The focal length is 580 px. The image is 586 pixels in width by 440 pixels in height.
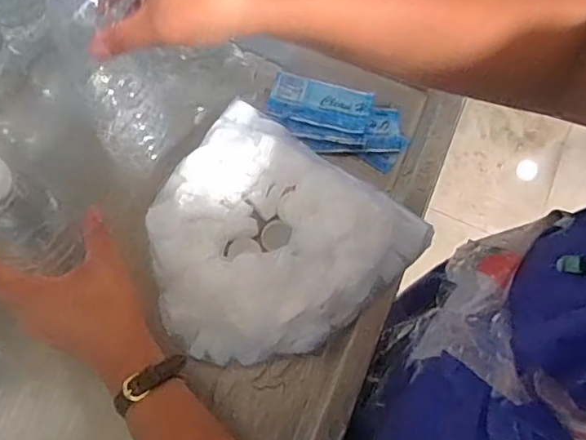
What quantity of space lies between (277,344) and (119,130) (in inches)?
9.84

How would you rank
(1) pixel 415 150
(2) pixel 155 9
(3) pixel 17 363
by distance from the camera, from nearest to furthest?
(2) pixel 155 9, (3) pixel 17 363, (1) pixel 415 150

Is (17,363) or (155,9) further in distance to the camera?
(17,363)

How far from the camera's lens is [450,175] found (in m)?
1.529

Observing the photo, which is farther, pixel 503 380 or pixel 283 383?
pixel 283 383

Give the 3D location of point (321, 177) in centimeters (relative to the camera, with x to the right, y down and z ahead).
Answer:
(2.4, -3.7, 50.7)

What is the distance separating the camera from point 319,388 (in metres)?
0.487

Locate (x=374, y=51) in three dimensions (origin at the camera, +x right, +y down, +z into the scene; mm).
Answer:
(54, -112, 392)

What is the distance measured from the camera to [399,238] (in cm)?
49.7

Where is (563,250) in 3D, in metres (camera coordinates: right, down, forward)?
(0.141, 0.016, 0.304)

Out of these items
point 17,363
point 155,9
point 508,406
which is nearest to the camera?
point 508,406

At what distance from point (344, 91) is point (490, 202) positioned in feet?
3.413

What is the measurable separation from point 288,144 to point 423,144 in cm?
14.4

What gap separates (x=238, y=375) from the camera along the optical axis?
0.488m

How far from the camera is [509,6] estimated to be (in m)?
0.371

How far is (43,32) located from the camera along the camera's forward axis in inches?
23.53

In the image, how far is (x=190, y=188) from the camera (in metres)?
0.506

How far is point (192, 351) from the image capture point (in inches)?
18.36

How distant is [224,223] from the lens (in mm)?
504

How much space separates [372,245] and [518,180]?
3.791 ft

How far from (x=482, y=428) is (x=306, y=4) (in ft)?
0.885

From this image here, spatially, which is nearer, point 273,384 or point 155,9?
point 155,9

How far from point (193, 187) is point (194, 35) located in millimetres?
159
